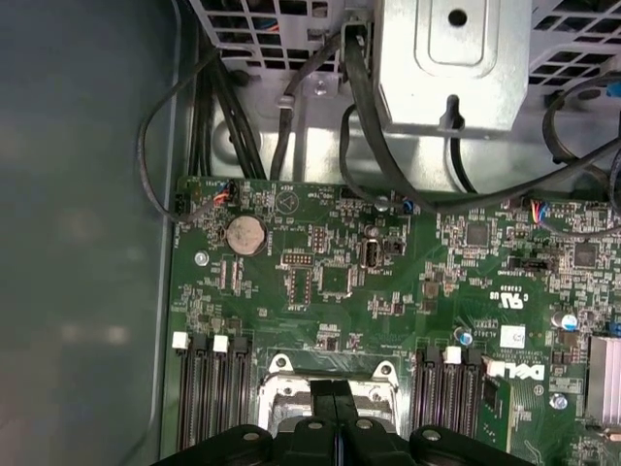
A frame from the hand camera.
1. distance camera the coin battery near (244, 234)
Report lengths in inches.
7.9
2. Please report the distance between the lens and pixel (426, 212). Report lengths in inches.
8.1
3. How much farther off is pixel (150, 185) than pixel (359, 39)? Report lengths in inches.
0.9
4. Would you say pixel (446, 90) is behind pixel (196, 54), depth-wise, from the camera's view? Answer yes or no.
No
